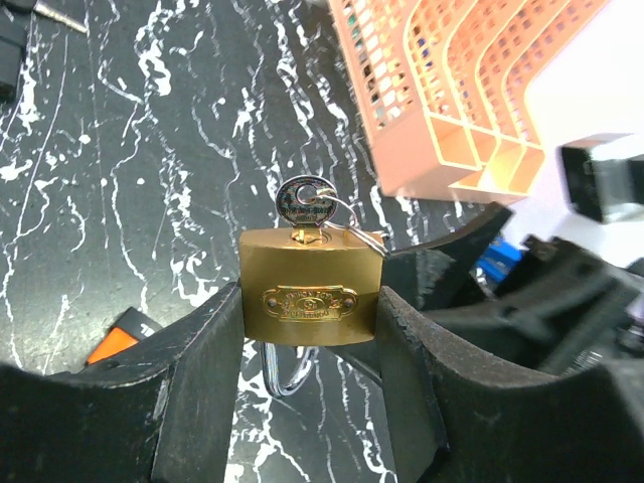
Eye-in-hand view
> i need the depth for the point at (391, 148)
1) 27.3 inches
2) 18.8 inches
2
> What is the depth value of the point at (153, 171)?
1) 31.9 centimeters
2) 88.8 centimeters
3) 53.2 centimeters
1
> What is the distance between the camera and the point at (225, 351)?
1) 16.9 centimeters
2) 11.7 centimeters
2
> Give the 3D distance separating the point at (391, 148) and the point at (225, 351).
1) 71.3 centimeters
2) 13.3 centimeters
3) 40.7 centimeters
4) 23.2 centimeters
3
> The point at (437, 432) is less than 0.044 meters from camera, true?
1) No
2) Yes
1
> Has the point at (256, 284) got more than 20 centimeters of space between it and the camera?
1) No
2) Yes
1
